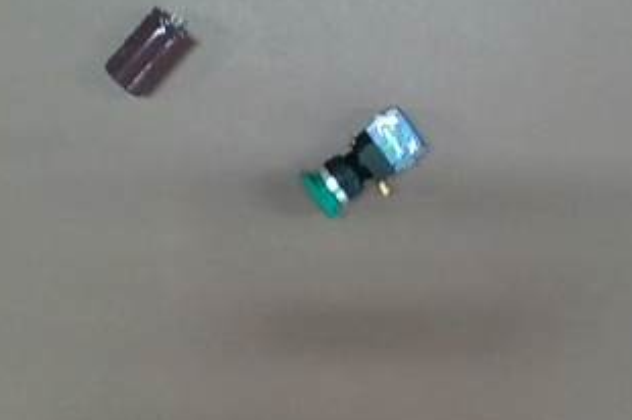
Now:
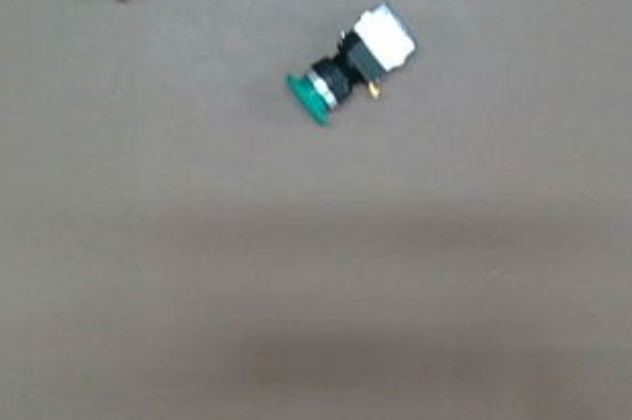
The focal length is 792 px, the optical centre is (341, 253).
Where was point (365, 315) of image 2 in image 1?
[373, 395]
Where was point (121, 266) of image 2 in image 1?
[140, 343]
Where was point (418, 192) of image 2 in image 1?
[426, 281]
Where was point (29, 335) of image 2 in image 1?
[53, 405]
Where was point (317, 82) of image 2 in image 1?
[328, 180]
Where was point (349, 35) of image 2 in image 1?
[361, 136]
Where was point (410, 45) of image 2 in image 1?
[420, 146]
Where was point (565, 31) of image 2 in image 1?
[572, 132]
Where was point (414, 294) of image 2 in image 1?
[421, 377]
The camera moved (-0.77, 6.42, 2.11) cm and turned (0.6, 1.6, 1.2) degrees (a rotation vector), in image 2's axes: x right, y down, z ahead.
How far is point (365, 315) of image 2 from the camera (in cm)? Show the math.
Match in image 1: (373, 395)
Lens distortion: small
Without the rotation = (373, 395) rotated by (-0.6, -1.6, -1.2) degrees = (354, 403)
Disparity in y = 403 − 315 = 88 px
Pixels from centre = 403 − 253 = 150 px
Depth = (focal length × move down − pixels from centre × move ahead) / disparity = (792 × 6.42 − 150 × 2.11) / 88 = (5084.64 − 316.5) / 88 = 4768.14 / 88 = 54.2 cm
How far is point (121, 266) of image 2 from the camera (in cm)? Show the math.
Match in image 1: (140, 343)
Lens distortion: small
Without the rotation = (140, 343) rotated by (-0.6, -1.6, -1.2) degrees = (118, 357)
Disparity in y = 357 − 266 = 91 px
Pixels from centre = 357 − 253 = 104 px
Depth = (focal length × move down − pixels from centre × move ahead) / disparity = (792 × 6.42 − 104 × 2.11) / 91 = (5084.64 − 219.44) / 91 = 4865.2 / 91 = 53.5 cm
